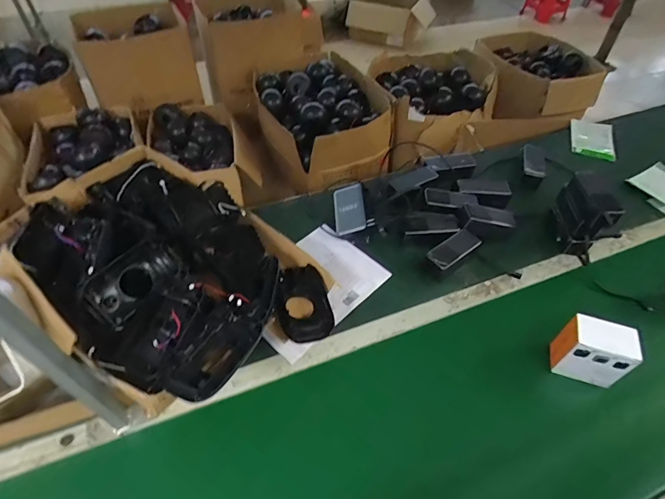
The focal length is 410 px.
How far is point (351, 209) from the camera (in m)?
0.945
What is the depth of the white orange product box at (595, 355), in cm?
73.8
